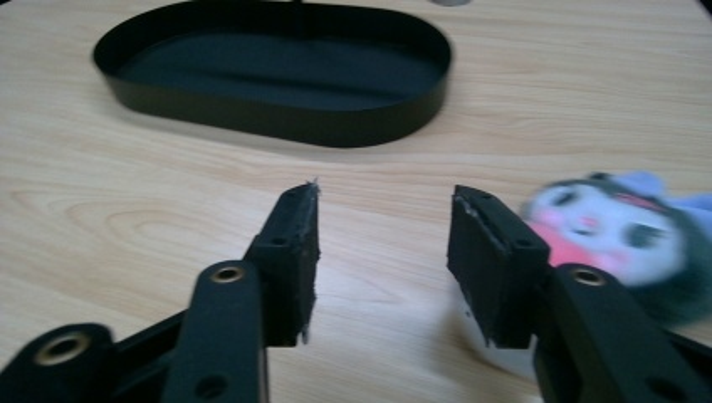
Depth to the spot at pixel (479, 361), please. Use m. 0.149m
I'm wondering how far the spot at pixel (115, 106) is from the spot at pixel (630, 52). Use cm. 43.5cm
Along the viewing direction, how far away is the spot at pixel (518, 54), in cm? 31.8cm
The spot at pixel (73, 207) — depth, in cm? 22.0cm
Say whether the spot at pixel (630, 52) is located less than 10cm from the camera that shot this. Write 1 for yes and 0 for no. 0
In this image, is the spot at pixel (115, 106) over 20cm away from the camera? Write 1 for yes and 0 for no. 1
